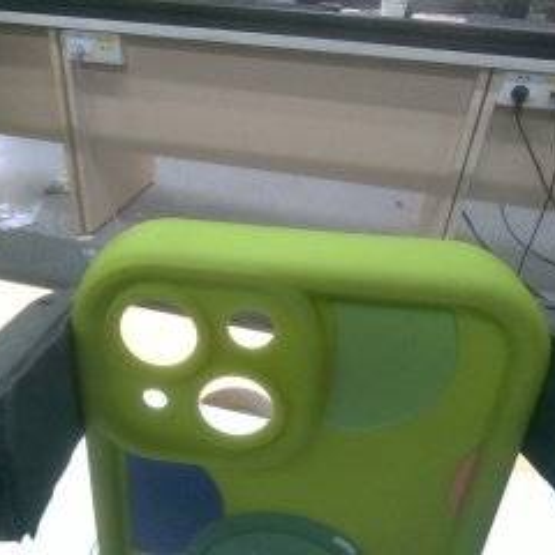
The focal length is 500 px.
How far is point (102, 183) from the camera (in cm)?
179.0
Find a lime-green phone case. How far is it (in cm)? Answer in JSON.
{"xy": [313, 364], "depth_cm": 7.9}
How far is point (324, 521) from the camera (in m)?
0.09
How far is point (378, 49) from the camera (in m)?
1.26
